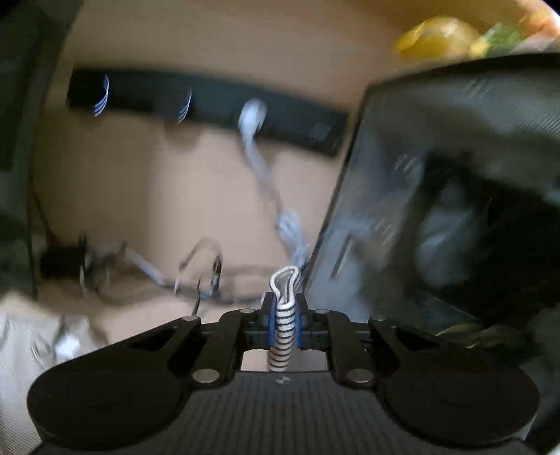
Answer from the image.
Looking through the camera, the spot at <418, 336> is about 7.3 cm away.
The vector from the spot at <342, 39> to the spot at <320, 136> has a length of 17.1 cm.
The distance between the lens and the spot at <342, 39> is 31.6 cm.
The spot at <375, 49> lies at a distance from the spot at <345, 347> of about 44.2 cm.
